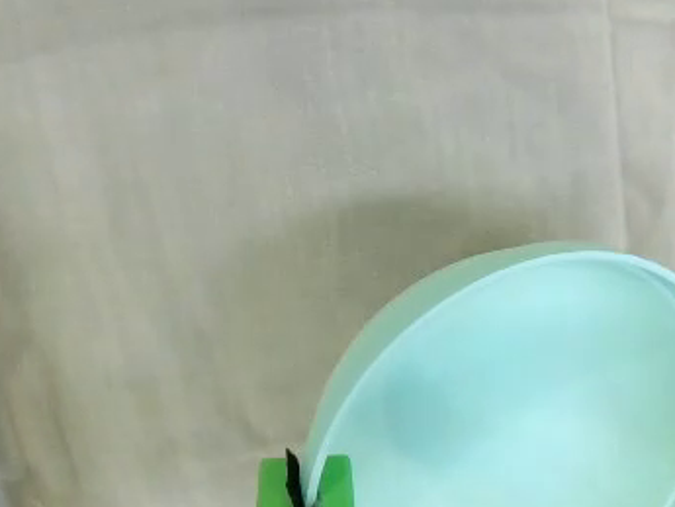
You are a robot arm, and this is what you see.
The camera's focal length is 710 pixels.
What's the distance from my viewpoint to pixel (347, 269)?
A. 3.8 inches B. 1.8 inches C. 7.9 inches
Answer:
C
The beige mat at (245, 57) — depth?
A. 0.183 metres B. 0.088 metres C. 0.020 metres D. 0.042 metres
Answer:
A
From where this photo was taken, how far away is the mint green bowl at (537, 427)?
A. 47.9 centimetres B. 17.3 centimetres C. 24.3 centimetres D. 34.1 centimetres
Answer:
B
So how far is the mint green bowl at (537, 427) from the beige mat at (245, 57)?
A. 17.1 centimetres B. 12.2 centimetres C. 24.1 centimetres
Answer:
B
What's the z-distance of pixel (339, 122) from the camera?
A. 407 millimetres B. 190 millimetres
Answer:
B
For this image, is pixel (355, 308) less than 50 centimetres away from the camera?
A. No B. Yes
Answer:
B
